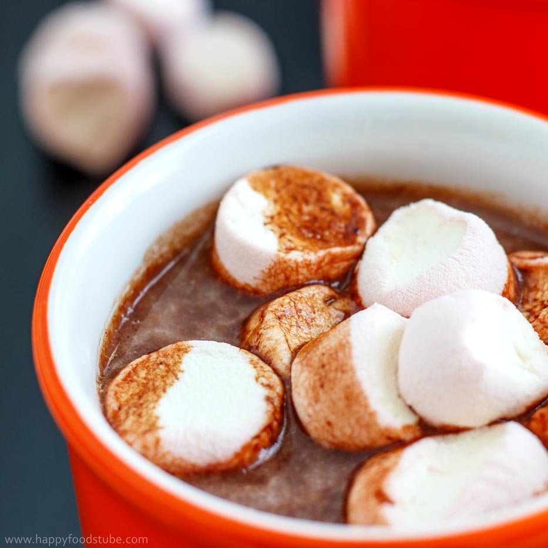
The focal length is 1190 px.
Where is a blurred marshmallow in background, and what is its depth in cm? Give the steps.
Location: (218, 66)
Endpoints: (163, 80), (274, 52)
Size in pixels = sqrt((274 - 163)^2 + (80 - 52)^2) = 114 px
Actual size ≈ 2.6 cm
Depth = focal length * actual size / size in pixels = 1190 * 2.6 / 114 = 27.1 cm
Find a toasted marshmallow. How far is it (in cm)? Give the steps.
Location: (198, 407)
Endpoints: (104, 404), (282, 409)
Size in pixels = sqrt((282 - 104)^2 + (409 - 404)^2) = 178 px
Actual size ≈ 2.3 cm
Depth = focal length * actual size / size in pixels = 1190 * 2.3 / 178 = 15.4 cm
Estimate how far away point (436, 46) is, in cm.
20.9
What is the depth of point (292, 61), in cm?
29.3
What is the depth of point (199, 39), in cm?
27.2
